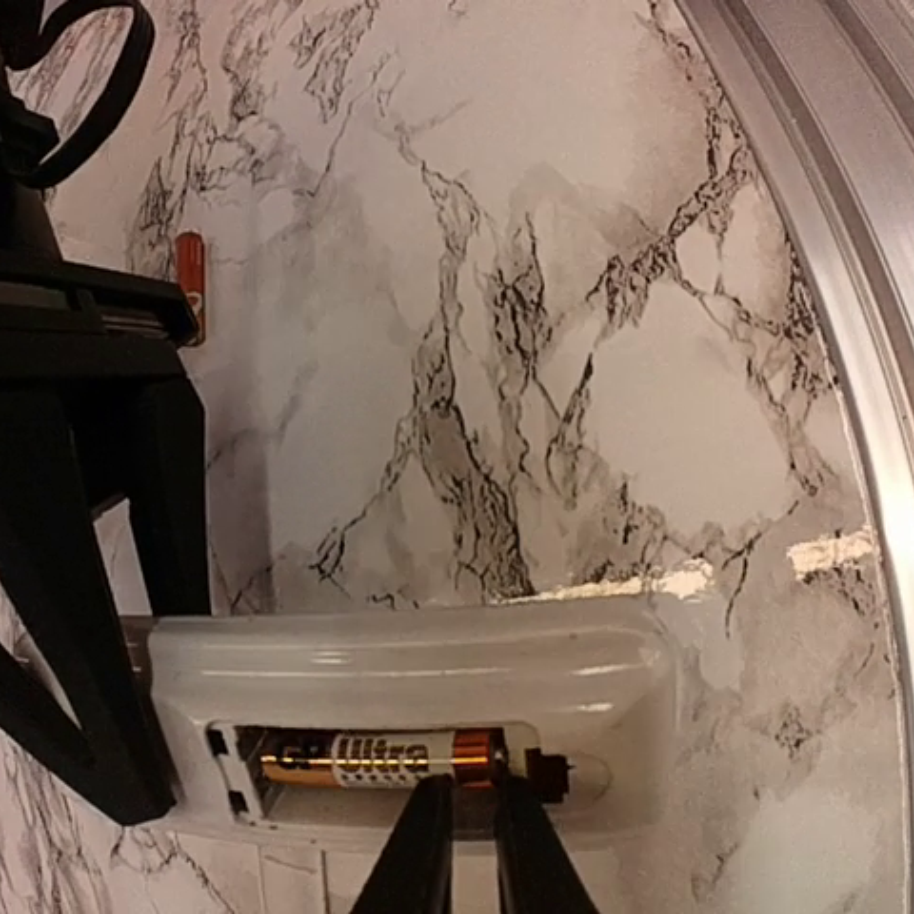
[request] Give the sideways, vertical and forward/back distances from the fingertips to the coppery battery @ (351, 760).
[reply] left: 0.02 m; up: 0.01 m; forward: 0.00 m
